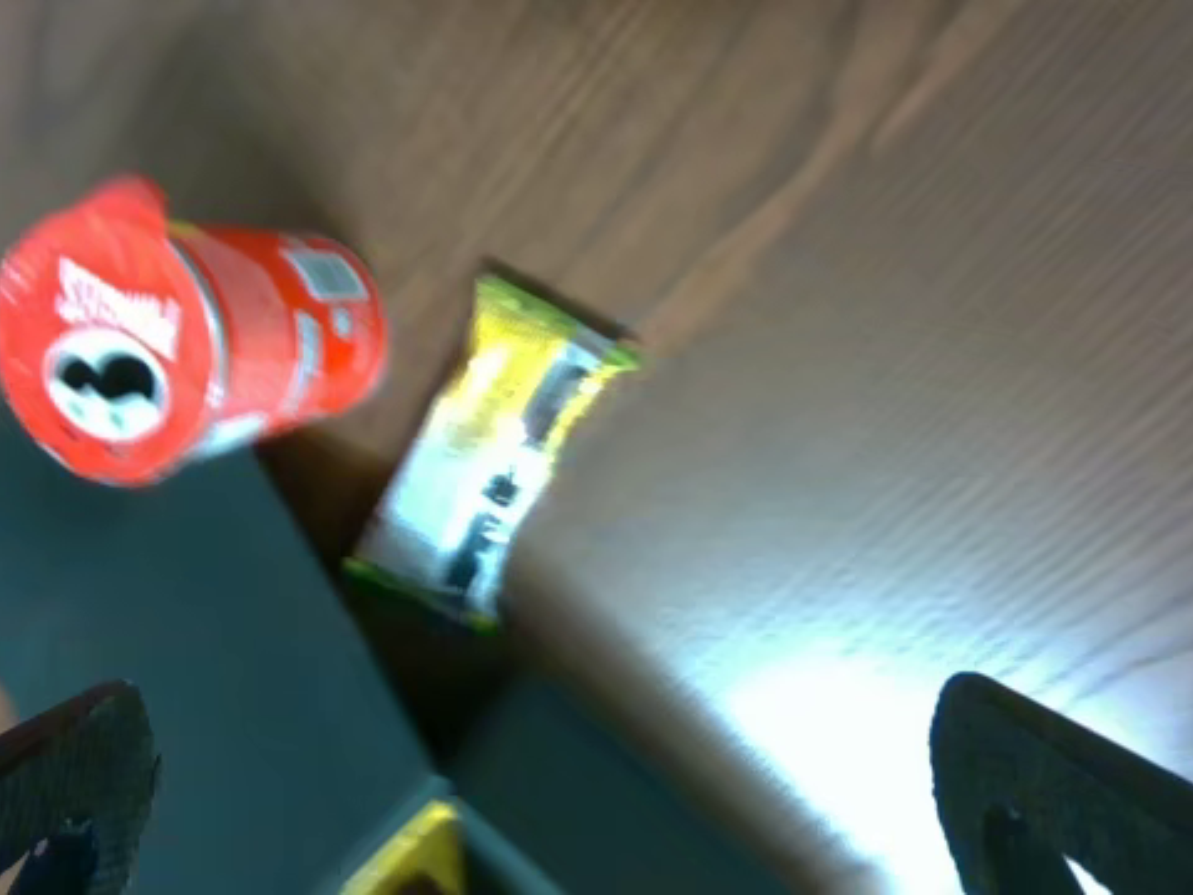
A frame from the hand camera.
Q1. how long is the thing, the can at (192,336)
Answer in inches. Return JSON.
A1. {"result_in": 4.4}

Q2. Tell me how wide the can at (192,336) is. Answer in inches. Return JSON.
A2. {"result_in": 2.9}

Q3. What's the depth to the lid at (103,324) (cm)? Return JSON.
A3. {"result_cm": 20.9}

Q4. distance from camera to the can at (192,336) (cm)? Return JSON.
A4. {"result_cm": 20.0}

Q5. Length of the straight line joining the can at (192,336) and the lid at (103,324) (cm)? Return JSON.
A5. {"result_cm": 2.9}

